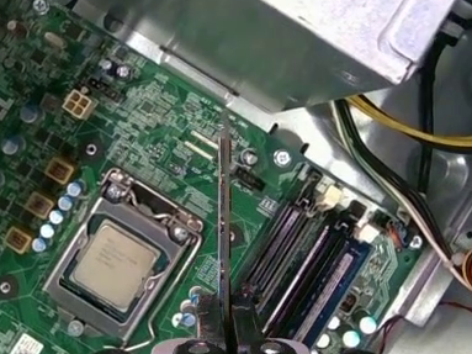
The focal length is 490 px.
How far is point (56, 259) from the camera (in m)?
0.22
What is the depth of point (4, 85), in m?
0.23
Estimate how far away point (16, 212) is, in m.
0.23
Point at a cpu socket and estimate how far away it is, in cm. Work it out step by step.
Position in the image: (121, 259)
Edge pixels: (87, 327), (161, 196)
Span in pixels = √((161 − 87)² + (327 − 196)²) = 150 px
Physical span ≈ 6.9 cm
Distance from the camera = focal length × physical span ÷ span in pixels = 490 × 6.9 ÷ 150 = 22.5 cm
